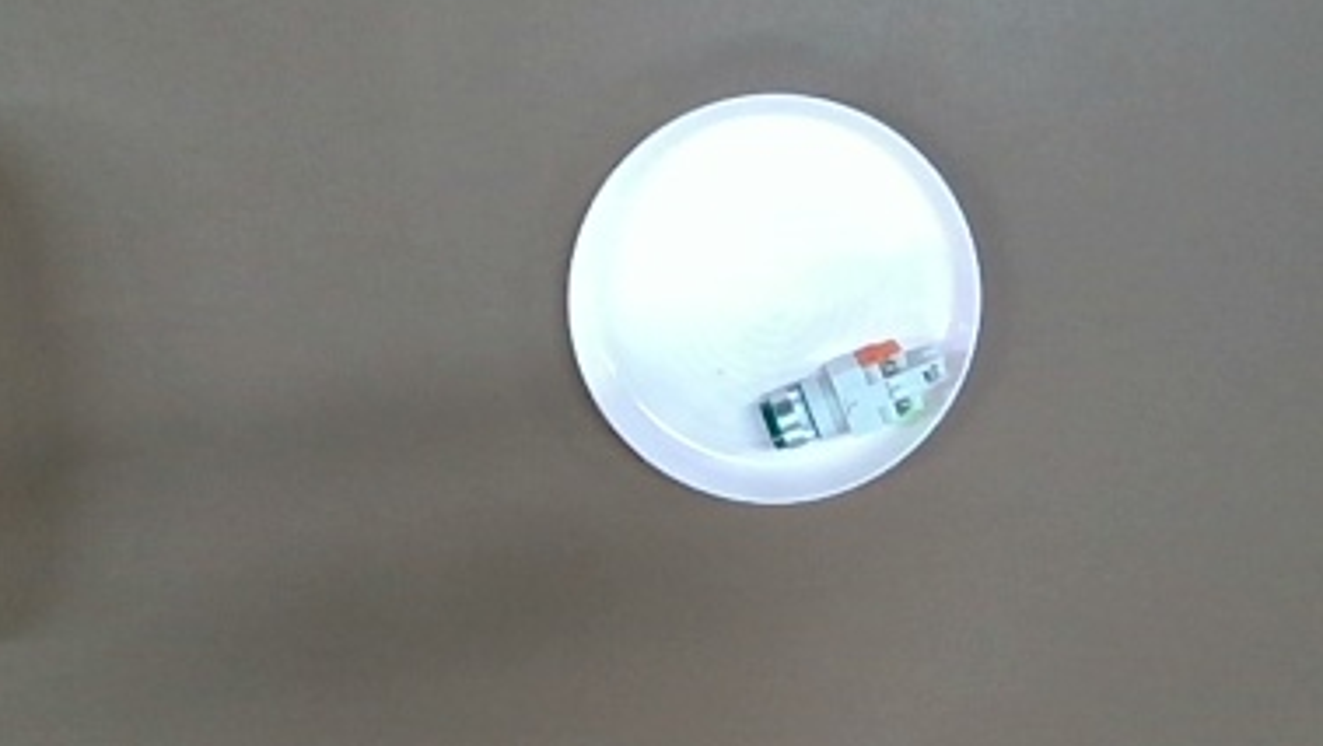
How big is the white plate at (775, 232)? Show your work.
True span ≈ 18.5 cm
Edge pixels: (568, 299), (978, 299)
Span in the image = 978 - 568 = 410 px
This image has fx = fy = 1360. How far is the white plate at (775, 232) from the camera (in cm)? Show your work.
Depth = focal length * true span / span in the image = 1360 * 18.5 / 410 = 61.4 cm
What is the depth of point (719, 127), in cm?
60.8
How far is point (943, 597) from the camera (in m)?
0.64
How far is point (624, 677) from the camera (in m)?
0.65
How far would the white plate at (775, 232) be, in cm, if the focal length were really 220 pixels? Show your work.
Depth = focal length * true span / span in the image = 220 * 18.5 / 410 = 9.9 cm
